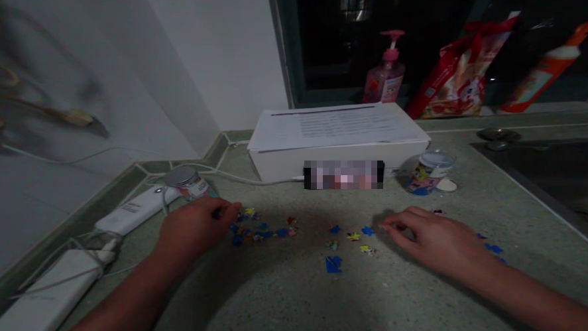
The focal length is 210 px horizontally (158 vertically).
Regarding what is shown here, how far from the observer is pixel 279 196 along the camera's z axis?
44.4 centimetres

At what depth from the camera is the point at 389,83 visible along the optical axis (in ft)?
1.73

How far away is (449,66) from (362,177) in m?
0.42

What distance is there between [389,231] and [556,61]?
0.66m

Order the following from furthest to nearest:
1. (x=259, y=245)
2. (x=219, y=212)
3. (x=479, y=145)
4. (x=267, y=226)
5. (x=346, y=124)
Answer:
(x=479, y=145) > (x=346, y=124) > (x=267, y=226) > (x=259, y=245) > (x=219, y=212)

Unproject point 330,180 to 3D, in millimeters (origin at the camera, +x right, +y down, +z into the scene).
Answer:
(79, 44, 430)

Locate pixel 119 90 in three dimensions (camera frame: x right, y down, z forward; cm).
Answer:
(-30.3, -16.9, 39.8)

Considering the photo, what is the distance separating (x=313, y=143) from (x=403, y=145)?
0.19 meters

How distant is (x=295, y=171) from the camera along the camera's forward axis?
17.35 inches

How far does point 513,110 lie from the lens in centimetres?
55.6

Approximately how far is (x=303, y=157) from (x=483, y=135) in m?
0.54

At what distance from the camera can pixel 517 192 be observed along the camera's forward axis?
37.5cm

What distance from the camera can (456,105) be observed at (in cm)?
51.4

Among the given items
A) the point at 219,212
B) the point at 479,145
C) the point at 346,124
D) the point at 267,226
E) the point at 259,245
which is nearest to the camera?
the point at 219,212

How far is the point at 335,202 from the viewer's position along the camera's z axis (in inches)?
16.05

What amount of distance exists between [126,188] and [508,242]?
779mm

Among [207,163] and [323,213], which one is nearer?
[323,213]

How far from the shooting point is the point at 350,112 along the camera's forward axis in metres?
0.50

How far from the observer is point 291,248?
331 mm

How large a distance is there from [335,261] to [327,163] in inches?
9.52

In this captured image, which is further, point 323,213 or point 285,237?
point 323,213

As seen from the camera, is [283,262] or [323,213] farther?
[323,213]

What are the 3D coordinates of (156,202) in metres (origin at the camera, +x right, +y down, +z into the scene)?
(-0.281, 0.103, 0.434)
